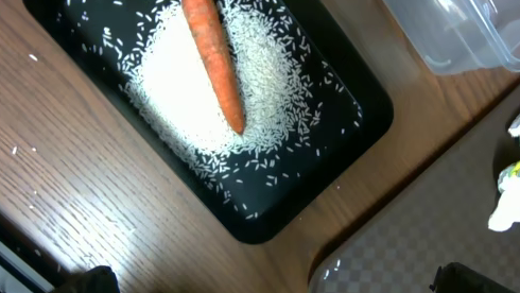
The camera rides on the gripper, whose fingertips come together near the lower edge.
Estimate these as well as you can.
- How much higher or lower than the tool line is the orange carrot at <201, 12>, as seen by the wrist camera?
a. up: 58 mm b. down: 58 mm
- a.
- How far must I translate sideways so my jaws align with the orange carrot at <201, 12>?
a. right: 61 mm b. left: 61 mm
- b.
- Along the direction of approach, how far does the black tray at <356, 102> lie ahead of the tips?
a. 264 mm b. 551 mm c. 127 mm
- a.
- how much do we shift the wrist sideways to center the fingers on the black tray at <356, 102>
a. left: 80 mm b. right: 80 mm
- b.
